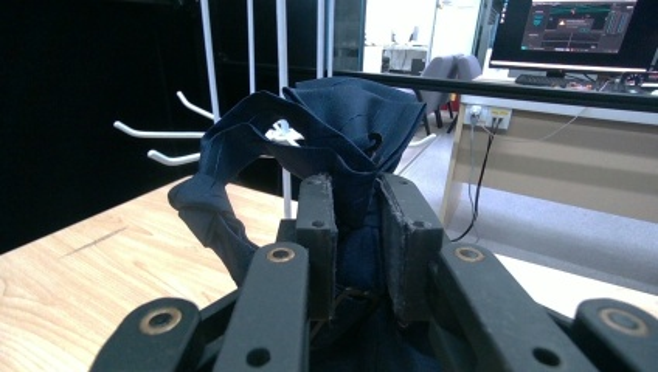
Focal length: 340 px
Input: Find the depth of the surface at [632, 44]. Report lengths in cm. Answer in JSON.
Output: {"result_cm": 138.8}
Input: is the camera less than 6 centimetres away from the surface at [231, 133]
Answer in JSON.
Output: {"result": false}
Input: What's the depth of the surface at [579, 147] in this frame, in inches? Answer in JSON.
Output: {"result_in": 48.0}
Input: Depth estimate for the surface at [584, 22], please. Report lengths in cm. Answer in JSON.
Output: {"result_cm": 140.8}
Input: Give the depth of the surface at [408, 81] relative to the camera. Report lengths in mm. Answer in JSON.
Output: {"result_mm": 1088}
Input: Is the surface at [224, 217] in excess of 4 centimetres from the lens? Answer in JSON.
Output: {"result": true}
